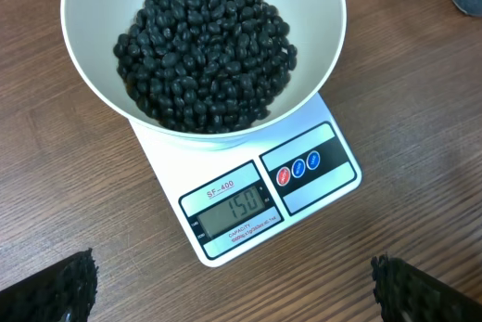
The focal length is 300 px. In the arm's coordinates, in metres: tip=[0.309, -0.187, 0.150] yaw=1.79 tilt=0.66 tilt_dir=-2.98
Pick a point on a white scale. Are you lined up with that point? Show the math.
White scale: at (243, 189)
Spot straight below the gripper: (233, 244)
Gap right in the image ≈ 0.007 m
Gap up in the image ≈ 0.042 m
Image right, in the arm's axes = (cos(yaw), sin(yaw)) = (cos(1.79), sin(1.79)) = (-0.217, 0.976)
Image up, in the arm's axes = (-sin(yaw), cos(yaw)) = (-0.976, -0.217)
Move = gap right × image right + gap up × image up = 0.007 × (-0.217, 0.976) + 0.042 × (-0.976, -0.217) = (-0.043, -0.002) m
New position = tip + move = (0.309, -0.187) + (-0.043, -0.002) = (0.266, -0.189) m
Length of the move = √((-0.043)² + (-0.002)²) = 0.043 m
Lined up (within 0.02 m)? 0.043 ≥ 0.02, so no
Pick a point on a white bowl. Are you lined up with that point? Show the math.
White bowl: at (96, 16)
Spot straight below the gripper: (233, 244)
Gap right in the image ≈ -0.096 m
Gap up in the image ≈ 0.150 m
Image right, in the arm's axes = (cos(yaw), sin(yaw)) = (cos(1.79), sin(1.79)) = (-0.217, 0.976)
Image up, in the arm's axes = (-sin(yaw), cos(yaw)) = (-0.976, -0.217)
Move = gap right × image right + gap up × image up = -0.096 × (-0.217, 0.976) + 0.150 × (-0.976, -0.217) = (-0.126, -0.126) m
New position = tip + move = (0.309, -0.187) + (-0.126, -0.126) = (0.183, -0.313) m
Length of the move = √((-0.126)² + (-0.126)²) = 0.178 m
Lined up (within 0.02 m)? 0.178 ≥ 0.02, so no
